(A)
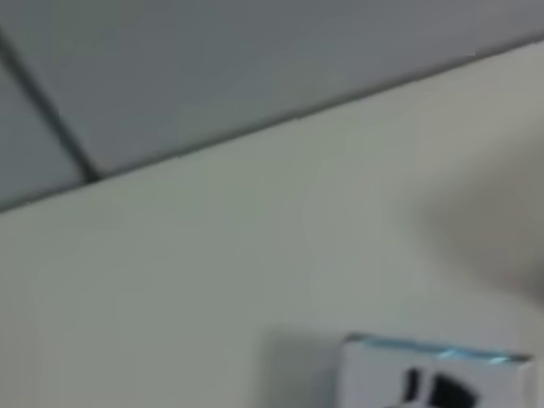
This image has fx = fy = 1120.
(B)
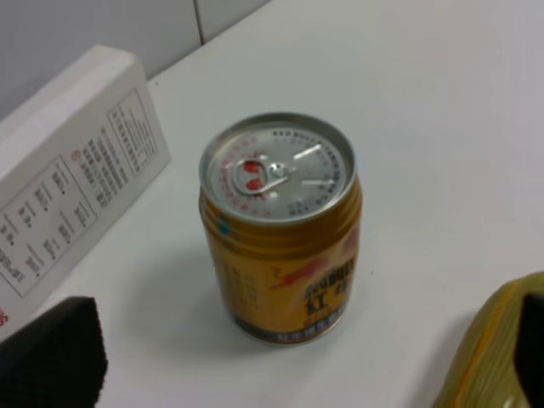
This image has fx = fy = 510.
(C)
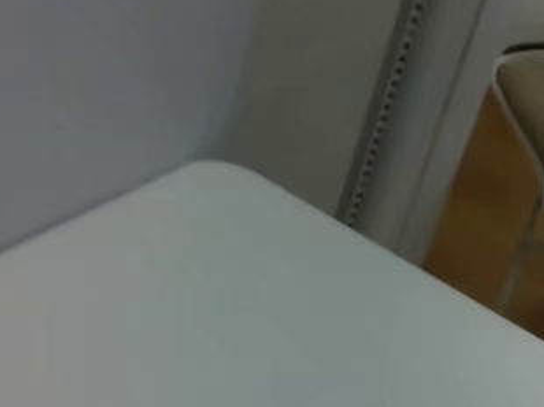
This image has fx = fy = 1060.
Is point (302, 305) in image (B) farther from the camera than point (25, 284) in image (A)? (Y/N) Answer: N
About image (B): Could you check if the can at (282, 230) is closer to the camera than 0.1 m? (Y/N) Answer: N
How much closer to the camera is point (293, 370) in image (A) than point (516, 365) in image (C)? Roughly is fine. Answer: 0.12 m
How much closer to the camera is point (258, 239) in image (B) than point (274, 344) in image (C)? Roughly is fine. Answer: 0.21 m
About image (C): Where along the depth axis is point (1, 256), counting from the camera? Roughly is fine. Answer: 0.45 m
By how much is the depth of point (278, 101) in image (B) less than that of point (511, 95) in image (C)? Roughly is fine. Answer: 0.71 m
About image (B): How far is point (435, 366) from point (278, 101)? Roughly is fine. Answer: 0.27 m
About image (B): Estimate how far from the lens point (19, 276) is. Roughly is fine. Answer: 0.31 m
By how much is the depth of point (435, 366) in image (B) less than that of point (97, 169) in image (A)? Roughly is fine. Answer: 0.08 m
